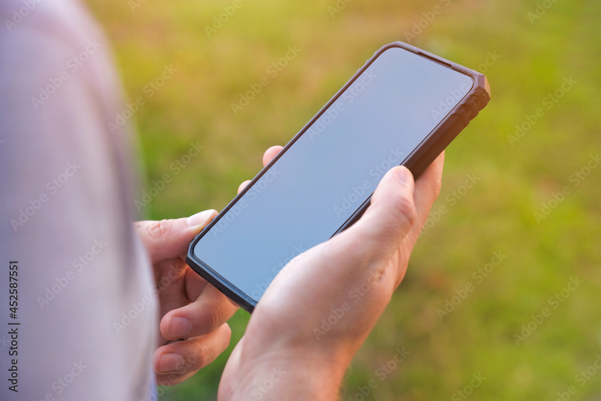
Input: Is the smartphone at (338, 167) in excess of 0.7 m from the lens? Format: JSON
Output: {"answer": false}
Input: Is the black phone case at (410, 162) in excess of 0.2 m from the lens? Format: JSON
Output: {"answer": true}
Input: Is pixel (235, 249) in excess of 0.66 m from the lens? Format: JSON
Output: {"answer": false}
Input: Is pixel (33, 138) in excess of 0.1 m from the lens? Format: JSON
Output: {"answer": true}
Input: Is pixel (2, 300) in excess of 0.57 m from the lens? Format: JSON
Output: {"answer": false}
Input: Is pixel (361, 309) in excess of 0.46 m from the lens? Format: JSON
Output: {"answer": false}
